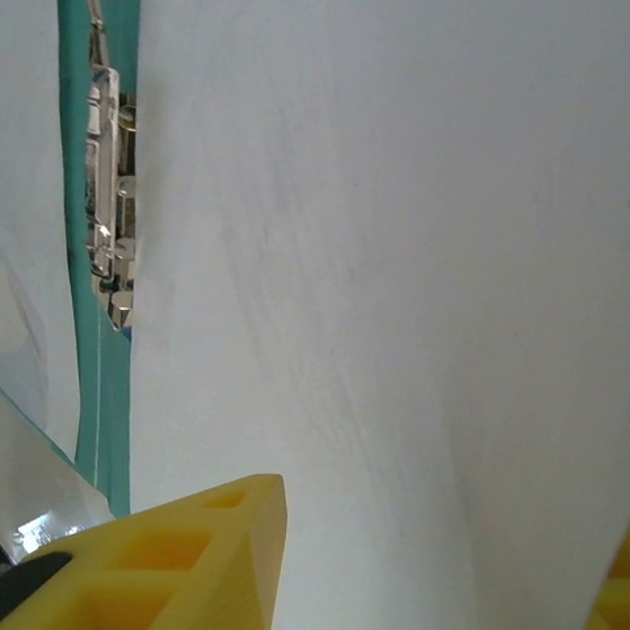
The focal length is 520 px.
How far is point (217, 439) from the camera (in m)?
0.197
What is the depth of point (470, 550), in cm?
13.9
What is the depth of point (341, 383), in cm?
15.4
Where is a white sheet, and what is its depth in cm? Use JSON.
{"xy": [449, 232], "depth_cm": 12.4}
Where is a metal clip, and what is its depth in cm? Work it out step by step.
Position in the image: (110, 127)
Edge pixels: (87, 164), (134, 164)
Size in the image = 134 - 87 = 47 px
Actual size ≈ 1.6 cm
Depth = focal length × actual size / size in the image = 520 × 1.6 / 47 = 17.7 cm
